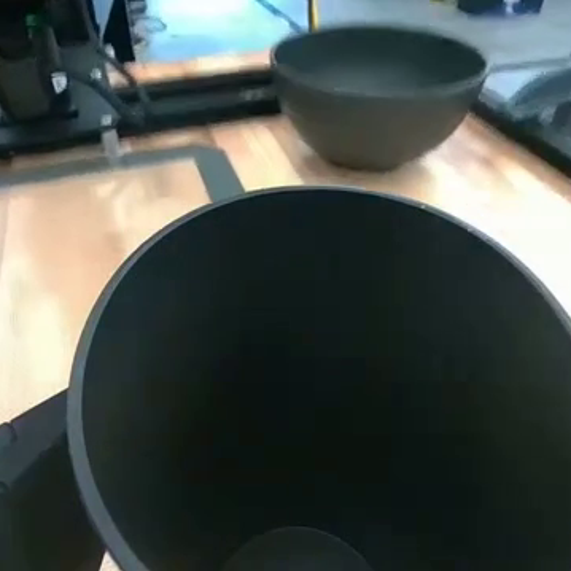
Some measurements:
> What horizontal-and-vertical displacement aligns the gripper with the dark bowl located at [376, 81]? Measure in centimetres.
I'd say 8.4 cm right and 6.7 cm up.
> How far in the gripper's pointing direction does the dark bowl located at [376, 81] lie beyond the fingertips? Measure in centimetres.
Still 35.9 cm.
